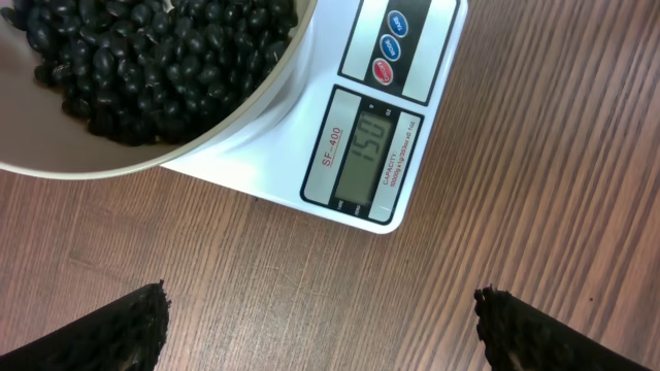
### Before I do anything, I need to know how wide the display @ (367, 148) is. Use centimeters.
Maybe 1.9 centimeters.

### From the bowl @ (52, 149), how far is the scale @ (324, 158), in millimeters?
It's about 121 millimeters.

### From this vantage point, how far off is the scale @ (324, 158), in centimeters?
Roughly 18.8 centimeters.

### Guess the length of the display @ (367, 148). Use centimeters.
It's 5.1 centimeters long.

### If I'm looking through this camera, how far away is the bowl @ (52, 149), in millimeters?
133 millimeters.

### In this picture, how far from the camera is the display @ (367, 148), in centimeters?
The camera is 19.1 centimeters from the display @ (367, 148).

